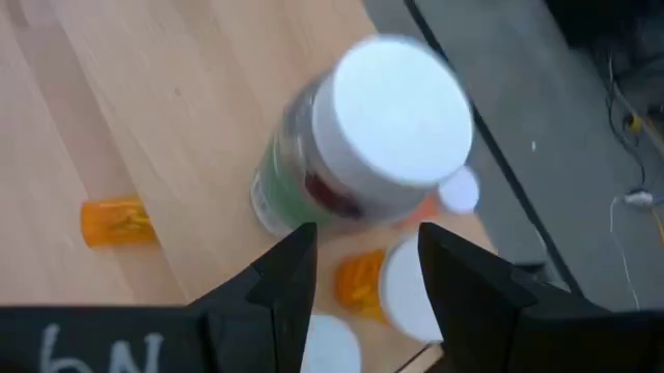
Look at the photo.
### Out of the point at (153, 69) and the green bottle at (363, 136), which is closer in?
green bottle at (363, 136)

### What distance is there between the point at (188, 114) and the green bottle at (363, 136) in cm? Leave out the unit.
13.6

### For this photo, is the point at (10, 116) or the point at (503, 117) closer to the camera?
point at (10, 116)

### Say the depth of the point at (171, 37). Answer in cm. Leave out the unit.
19.6

